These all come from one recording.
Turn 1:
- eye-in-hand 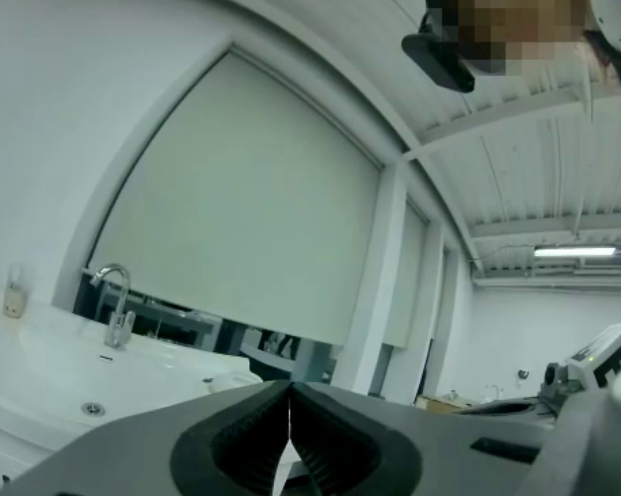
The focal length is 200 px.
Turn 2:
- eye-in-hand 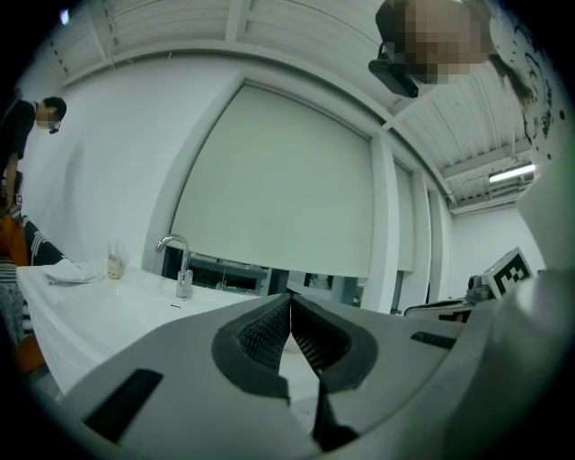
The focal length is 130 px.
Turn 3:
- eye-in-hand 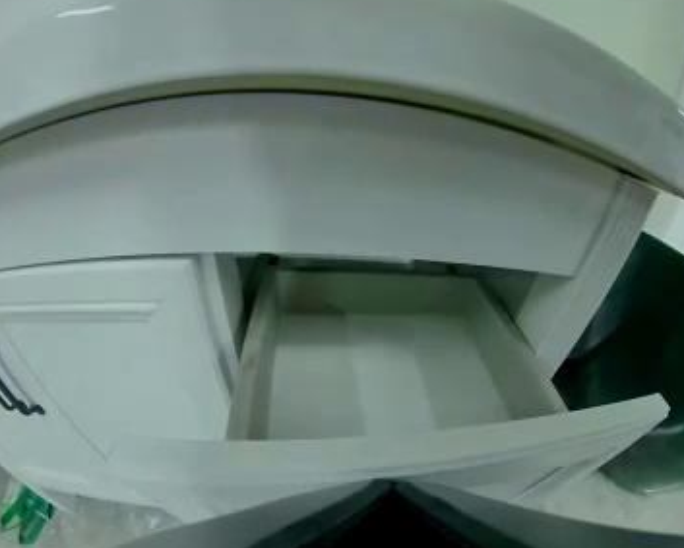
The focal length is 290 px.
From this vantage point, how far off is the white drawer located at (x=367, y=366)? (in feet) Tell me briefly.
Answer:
It's roughly 0.9 ft from the lens.
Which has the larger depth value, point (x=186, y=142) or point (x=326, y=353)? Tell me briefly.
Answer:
Point (x=326, y=353) is further.
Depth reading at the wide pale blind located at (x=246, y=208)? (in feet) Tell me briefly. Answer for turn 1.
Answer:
It's about 3.3 ft away.
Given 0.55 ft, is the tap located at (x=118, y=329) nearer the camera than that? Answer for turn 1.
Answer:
No
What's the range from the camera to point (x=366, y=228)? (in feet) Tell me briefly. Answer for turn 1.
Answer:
I'd say 5.3 ft.
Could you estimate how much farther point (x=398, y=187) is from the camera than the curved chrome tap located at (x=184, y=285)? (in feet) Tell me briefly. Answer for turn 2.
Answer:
Estimated 3.4 ft.
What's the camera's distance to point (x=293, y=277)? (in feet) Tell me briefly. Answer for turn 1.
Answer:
Estimated at 3.8 ft.
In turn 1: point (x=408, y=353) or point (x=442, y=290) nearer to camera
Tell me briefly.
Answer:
Going with point (x=408, y=353).
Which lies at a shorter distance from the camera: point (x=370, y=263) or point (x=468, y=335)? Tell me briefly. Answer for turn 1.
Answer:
The nearer one is point (x=370, y=263).
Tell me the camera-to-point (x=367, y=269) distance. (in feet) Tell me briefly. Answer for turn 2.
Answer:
That's 3.6 ft.
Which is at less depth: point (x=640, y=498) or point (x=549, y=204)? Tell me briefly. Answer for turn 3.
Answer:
Point (x=549, y=204) is nearer.
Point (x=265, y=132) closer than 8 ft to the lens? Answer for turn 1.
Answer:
Yes
